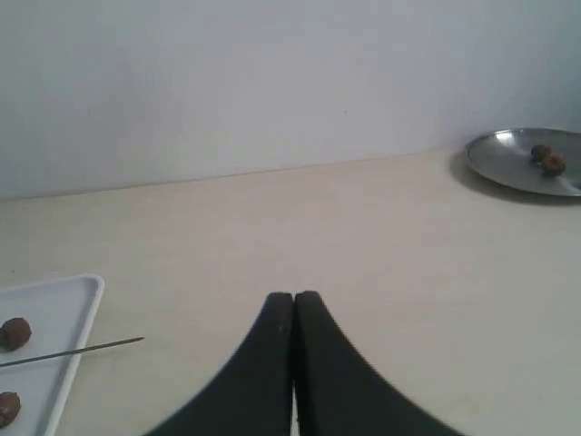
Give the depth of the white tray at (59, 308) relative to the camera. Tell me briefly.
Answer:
The depth is 45.2 cm.
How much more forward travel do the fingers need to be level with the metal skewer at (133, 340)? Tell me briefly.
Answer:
23.7 cm more.
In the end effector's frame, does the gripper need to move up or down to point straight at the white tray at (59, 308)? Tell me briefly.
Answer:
Go down.
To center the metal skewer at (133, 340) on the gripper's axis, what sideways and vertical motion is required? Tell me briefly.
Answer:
You'd go 13.9 cm left and 18.5 cm down.
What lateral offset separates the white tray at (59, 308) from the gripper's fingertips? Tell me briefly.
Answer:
It's 22.8 cm left.
